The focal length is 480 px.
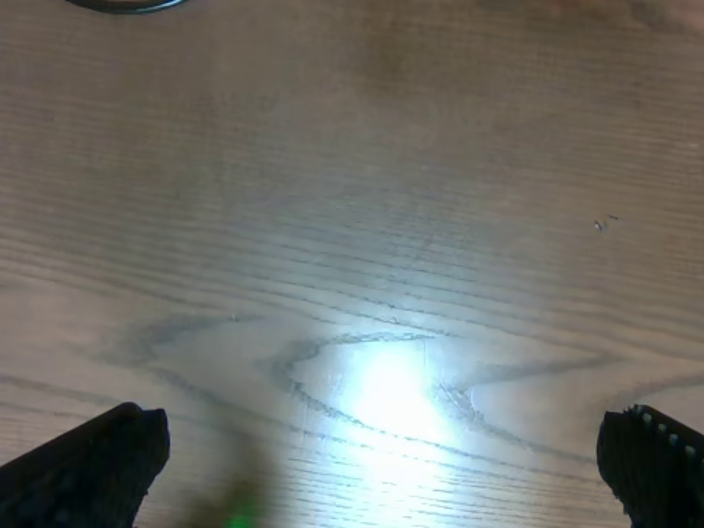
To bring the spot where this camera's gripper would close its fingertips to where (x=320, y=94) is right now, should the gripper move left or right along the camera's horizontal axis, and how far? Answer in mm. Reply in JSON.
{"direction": "left", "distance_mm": 22}

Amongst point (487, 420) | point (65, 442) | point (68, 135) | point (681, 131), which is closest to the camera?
point (65, 442)

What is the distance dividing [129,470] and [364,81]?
0.703ft

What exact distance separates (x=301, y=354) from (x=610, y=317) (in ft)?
0.612

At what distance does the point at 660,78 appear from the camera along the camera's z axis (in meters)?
0.234

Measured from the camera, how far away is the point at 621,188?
9.86 inches

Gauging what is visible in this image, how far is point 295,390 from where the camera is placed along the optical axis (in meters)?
0.302

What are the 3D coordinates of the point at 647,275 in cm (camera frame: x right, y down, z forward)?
(17.0, 0.6, 26.2)

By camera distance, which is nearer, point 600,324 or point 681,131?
point 681,131

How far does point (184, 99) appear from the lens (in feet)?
0.854

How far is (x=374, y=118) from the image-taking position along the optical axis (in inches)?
9.98

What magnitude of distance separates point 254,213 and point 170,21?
0.106 meters

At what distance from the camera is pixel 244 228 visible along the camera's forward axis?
0.276 m

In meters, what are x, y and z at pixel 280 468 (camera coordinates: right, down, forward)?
(-0.047, 0.136, 0.319)

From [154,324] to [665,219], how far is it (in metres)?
0.304

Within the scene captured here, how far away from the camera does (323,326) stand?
28.8 centimetres

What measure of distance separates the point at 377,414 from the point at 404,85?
7.72 inches

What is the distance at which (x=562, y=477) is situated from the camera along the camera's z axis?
0.302m

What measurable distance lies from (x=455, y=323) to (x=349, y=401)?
0.273 ft

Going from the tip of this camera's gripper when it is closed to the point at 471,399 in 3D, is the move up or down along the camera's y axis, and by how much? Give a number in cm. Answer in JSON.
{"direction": "down", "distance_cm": 5.1}

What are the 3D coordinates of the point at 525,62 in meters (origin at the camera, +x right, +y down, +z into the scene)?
(0.090, -0.104, 0.239)

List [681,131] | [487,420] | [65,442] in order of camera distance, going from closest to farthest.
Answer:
[65,442], [681,131], [487,420]

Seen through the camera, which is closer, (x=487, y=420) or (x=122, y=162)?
(x=122, y=162)

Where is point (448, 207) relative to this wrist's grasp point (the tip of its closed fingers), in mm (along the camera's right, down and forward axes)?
(48, -65, 168)

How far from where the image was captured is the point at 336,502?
1.059ft

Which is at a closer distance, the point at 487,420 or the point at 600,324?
the point at 600,324

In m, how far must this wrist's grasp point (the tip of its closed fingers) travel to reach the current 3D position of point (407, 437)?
0.225
